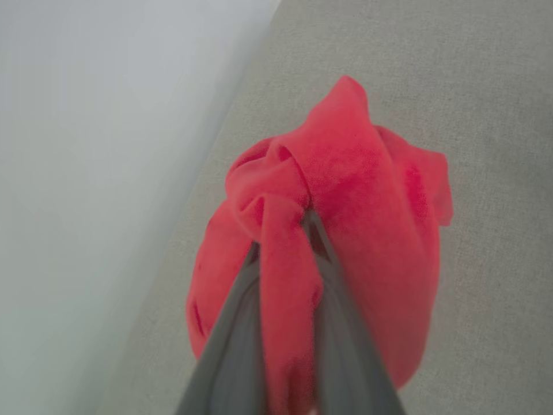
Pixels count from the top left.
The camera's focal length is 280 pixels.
Query: Along the viewing direction, how far away is the spot at pixel (61, 254) (centimeters)? Return JSON.
Result: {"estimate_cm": 41.5}
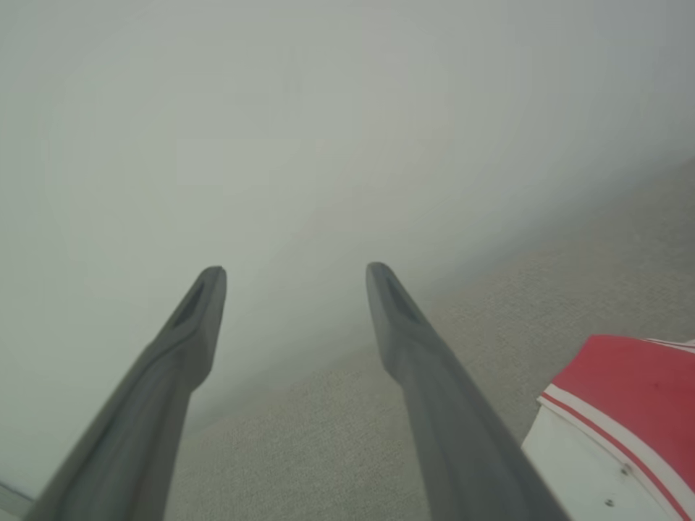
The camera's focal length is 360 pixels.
Query: Along the viewing direction, how far away is the spot at pixel (562, 344) (centimeters)? Return JSON.
Result: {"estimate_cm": 32.3}
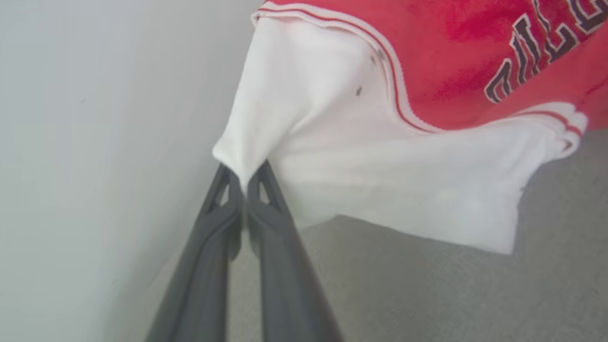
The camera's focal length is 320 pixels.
Query: Along the viewing direction, how far away is the pale wall @ (12, 78) (centimeters)? Return JSON.
Result: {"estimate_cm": 28.9}
